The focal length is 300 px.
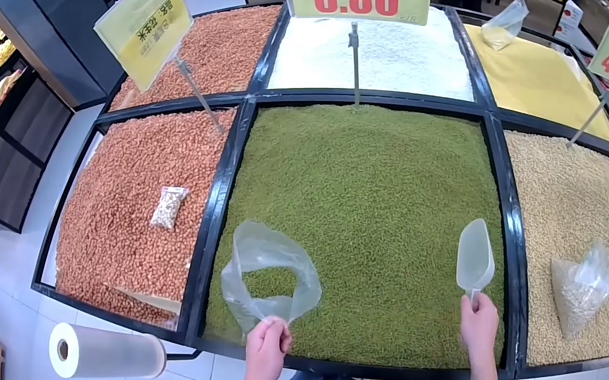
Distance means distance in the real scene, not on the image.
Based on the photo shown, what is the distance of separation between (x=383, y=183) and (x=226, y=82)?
0.735 meters

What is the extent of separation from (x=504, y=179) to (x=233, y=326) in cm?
80.6

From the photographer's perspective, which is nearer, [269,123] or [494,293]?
[494,293]

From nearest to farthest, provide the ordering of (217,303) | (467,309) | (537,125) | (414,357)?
(467,309), (414,357), (217,303), (537,125)

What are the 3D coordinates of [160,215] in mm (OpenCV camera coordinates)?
(-404, 60, 782)

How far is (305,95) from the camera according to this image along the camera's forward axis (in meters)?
0.954

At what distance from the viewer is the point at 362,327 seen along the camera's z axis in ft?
1.973

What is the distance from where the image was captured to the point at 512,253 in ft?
1.999

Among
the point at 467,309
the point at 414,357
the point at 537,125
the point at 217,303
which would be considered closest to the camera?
the point at 467,309

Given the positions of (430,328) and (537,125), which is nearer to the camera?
(430,328)

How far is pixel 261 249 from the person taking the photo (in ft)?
1.897

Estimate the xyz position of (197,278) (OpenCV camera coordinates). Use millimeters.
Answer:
(-264, 212, 690)

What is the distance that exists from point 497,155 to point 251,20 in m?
1.164

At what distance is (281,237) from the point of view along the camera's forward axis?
1.748ft

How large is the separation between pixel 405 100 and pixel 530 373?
2.773ft

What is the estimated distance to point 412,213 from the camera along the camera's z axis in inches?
26.00

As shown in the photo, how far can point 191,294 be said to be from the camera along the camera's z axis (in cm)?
67.2

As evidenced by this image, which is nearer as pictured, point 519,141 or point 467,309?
point 467,309

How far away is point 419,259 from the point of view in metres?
0.632

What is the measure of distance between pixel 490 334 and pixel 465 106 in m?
0.716

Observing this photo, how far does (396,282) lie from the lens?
609 mm

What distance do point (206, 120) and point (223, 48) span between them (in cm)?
39.3

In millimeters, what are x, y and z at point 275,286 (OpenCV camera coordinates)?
(-62, 207, 629)
